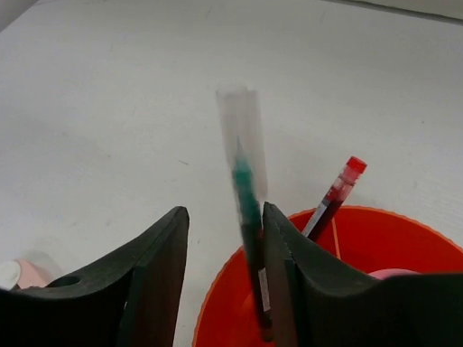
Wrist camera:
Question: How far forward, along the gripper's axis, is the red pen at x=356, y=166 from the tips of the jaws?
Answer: 3 centimeters

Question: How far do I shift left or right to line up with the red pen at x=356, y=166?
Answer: 6 centimeters right

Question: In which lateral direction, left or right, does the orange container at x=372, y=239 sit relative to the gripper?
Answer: Right

